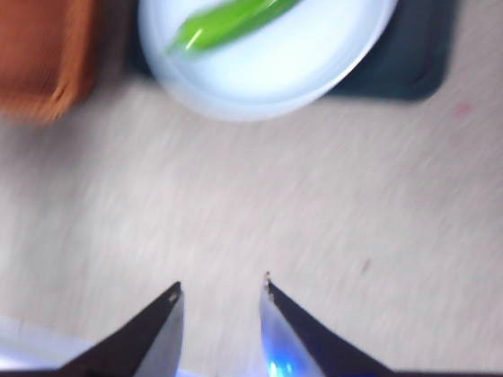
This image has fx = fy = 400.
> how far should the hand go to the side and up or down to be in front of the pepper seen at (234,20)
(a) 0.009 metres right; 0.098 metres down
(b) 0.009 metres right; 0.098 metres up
b
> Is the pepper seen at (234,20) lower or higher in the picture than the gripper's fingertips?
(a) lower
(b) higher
b
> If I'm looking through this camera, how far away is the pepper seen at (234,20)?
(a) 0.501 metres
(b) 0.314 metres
b
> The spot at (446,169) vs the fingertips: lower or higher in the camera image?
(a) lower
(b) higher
b
